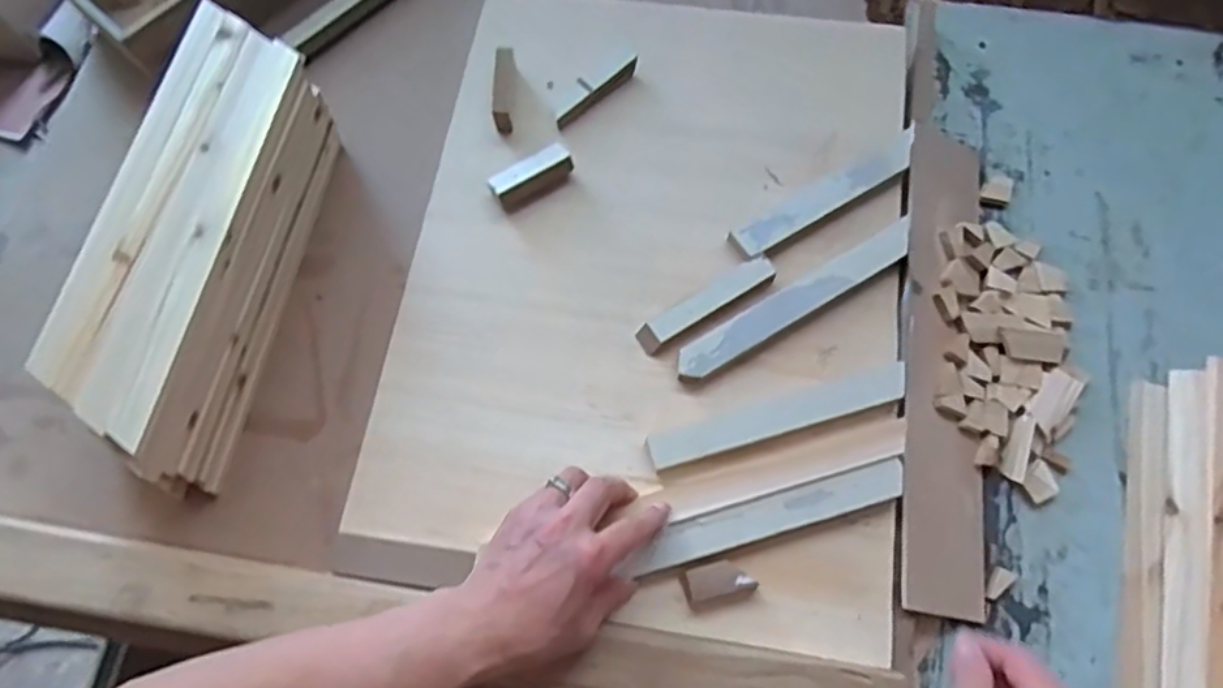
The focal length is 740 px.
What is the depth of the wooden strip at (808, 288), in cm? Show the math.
Edges: (677, 372), (908, 235)
True size: about 22.7 cm
Size in pixels = sqrt((908 - 677)^2 + (372 - 235)^2) = 269 px
Distance from the camera = focal length * true size / size in pixels = 740 * 22.7 / 269 = 62.4 cm
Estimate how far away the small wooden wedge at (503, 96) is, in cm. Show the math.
Edges: (508, 47), (502, 135)
True size: about 8.4 cm
Size in pixels = sqrt((508 - 502)^2 + (135 - 47)^2) = 88 px
Distance from the camera = focal length * true size / size in pixels = 740 * 8.4 / 88 = 70.6 cm
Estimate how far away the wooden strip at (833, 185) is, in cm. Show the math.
Edges: (733, 246), (913, 140)
True size: about 18.5 cm
Size in pixels = sqrt((913 - 733)^2 + (246 - 140)^2) = 209 px
Distance from the camera = focal length * true size / size in pixels = 740 * 18.5 / 209 = 65.5 cm
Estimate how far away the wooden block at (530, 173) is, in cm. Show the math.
Edges: (494, 198), (571, 154)
True size: about 8.0 cm
Size in pixels = sqrt((571 - 494)^2 + (198 - 154)^2) = 89 px
Distance from the camera = focal length * true size / size in pixels = 740 * 8.0 / 89 = 66.5 cm
